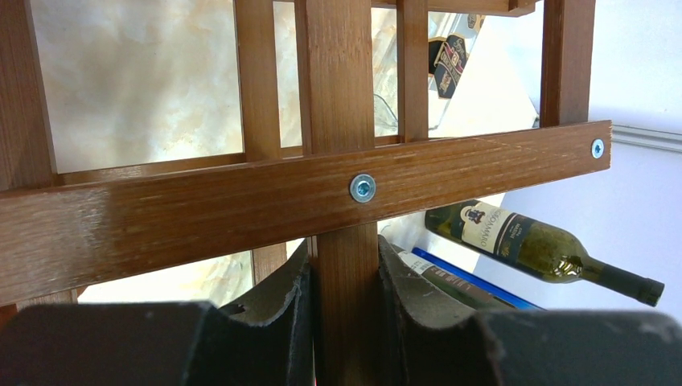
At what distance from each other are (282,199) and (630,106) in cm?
79.1

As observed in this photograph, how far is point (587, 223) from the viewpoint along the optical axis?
0.75 m

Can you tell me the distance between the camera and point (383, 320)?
10.3 centimetres

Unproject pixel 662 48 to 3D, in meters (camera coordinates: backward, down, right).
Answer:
(-0.467, -0.196, 0.428)

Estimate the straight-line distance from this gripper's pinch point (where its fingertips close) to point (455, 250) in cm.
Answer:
59.3

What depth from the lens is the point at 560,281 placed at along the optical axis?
43.9cm

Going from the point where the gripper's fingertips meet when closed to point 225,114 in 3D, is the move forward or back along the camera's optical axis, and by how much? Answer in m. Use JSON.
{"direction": "forward", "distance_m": 0.125}

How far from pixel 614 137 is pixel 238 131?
0.84 metres

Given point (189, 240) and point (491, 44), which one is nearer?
point (189, 240)

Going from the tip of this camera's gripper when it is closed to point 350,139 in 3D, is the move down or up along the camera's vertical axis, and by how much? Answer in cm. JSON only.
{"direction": "up", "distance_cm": 3.4}

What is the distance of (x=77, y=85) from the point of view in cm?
20.4

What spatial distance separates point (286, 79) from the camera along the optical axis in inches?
11.91

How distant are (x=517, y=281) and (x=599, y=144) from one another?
0.78 m

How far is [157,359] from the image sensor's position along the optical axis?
0.03 meters

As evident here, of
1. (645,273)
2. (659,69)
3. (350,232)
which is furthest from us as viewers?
(645,273)

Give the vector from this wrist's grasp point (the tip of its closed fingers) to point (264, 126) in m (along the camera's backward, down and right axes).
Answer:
(-0.031, -0.054, -0.043)

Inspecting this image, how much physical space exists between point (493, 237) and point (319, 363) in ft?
1.41

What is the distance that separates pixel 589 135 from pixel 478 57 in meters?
0.45

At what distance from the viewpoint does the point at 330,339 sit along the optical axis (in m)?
0.10

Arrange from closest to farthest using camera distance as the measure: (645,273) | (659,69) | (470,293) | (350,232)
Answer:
(350,232), (470,293), (659,69), (645,273)

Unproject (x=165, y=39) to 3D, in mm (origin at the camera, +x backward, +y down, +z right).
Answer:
(-229, -102, -121)

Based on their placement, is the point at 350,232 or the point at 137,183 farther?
the point at 350,232

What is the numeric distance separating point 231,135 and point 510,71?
53.9cm

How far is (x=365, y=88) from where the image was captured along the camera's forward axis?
97 millimetres

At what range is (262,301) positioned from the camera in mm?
74

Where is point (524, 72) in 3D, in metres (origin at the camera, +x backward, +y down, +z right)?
(-0.650, -0.227, 0.336)
